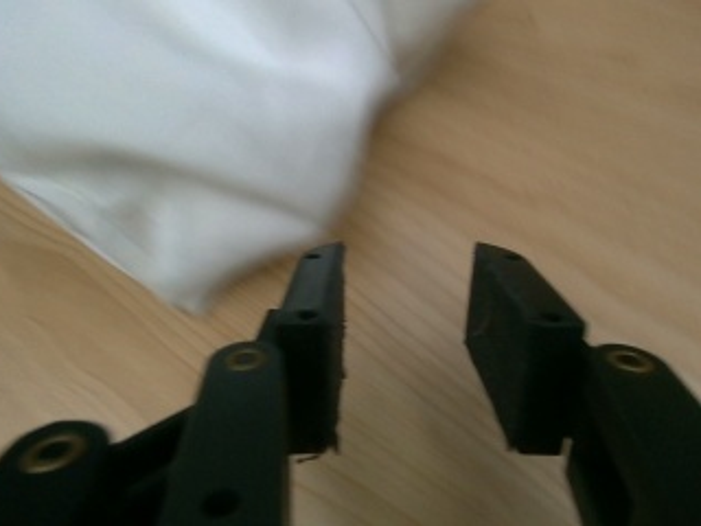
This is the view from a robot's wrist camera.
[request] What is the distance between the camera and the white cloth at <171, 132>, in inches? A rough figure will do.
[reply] Looks like 6 inches.
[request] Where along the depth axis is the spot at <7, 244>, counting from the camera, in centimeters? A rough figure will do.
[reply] Looks like 18 centimeters.
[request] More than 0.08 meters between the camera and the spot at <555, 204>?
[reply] Yes
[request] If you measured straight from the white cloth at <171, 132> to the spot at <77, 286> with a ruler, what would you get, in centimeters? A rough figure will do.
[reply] My estimate is 7 centimeters.
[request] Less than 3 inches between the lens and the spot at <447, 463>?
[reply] No
